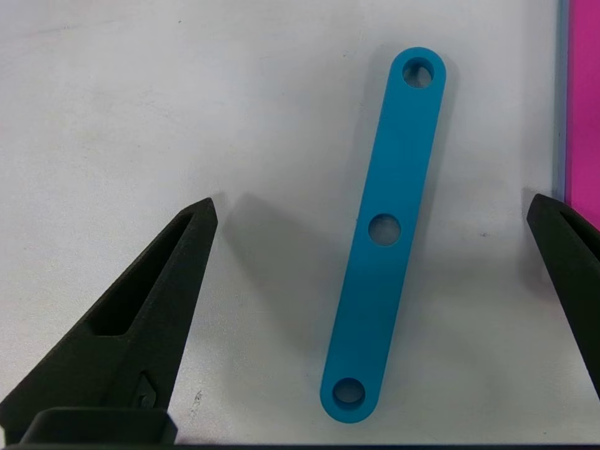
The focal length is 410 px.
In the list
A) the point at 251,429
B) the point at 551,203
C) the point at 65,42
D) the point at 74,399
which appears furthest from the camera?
the point at 65,42

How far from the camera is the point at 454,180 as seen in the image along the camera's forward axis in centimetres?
13.2

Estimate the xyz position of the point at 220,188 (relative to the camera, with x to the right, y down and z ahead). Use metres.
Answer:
(-0.026, -0.012, 0.140)

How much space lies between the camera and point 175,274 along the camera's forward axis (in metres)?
0.10

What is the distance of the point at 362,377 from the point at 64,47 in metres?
0.15

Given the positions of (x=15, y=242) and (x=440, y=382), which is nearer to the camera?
(x=440, y=382)

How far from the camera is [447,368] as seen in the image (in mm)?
126

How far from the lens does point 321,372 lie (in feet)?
0.43

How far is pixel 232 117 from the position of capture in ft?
0.47

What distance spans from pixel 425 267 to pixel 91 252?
11.1 cm

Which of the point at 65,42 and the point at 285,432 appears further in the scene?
the point at 65,42

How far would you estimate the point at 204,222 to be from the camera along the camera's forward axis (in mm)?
120

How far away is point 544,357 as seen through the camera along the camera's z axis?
12.3 centimetres

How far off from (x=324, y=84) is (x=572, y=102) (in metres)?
0.08

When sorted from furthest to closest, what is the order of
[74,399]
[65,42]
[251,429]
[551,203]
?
[65,42], [251,429], [551,203], [74,399]

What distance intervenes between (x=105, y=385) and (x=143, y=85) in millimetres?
109

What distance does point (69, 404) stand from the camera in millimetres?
68

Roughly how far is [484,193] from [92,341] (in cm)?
11.6

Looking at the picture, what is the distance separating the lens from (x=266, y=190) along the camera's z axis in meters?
0.14

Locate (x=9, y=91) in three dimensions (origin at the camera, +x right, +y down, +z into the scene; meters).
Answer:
(-0.101, -0.047, 0.153)

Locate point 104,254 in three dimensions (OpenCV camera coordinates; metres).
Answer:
(-0.065, 0.010, 0.142)

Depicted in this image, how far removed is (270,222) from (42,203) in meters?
0.08

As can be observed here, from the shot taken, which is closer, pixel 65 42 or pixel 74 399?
pixel 74 399
